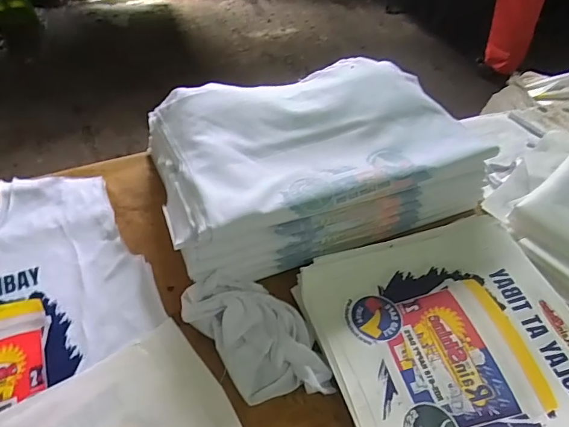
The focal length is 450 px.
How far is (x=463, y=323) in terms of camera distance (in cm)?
68.4

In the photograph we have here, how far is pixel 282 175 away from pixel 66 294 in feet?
1.265

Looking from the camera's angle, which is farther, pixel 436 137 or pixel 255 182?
pixel 436 137

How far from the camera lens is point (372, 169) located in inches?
29.46

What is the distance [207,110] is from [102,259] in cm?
31.1

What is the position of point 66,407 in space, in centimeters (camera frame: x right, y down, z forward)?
(-28.4, 25.2, 58.0)

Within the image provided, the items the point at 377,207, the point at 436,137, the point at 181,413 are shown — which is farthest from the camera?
the point at 436,137

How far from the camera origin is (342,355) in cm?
63.1

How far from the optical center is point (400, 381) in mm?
613

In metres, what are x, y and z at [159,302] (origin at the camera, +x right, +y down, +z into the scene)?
(-0.193, 0.137, 0.687)

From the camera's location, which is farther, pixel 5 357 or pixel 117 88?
pixel 117 88

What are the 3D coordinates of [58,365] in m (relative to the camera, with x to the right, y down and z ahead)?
(-0.316, 0.212, 0.621)

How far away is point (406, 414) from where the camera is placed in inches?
23.21

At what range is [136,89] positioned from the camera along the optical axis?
250.9 cm

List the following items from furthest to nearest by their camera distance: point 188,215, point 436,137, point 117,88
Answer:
point 117,88 → point 436,137 → point 188,215

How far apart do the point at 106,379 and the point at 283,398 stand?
24.4 centimetres

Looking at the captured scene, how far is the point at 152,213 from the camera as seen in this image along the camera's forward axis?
0.818 meters

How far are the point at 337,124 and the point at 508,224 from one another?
385mm

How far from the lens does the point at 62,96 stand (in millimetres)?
2394

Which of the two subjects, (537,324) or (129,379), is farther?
(537,324)

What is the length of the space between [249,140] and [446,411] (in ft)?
1.659

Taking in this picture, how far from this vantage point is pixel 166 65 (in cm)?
274.0

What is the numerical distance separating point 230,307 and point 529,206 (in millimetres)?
596
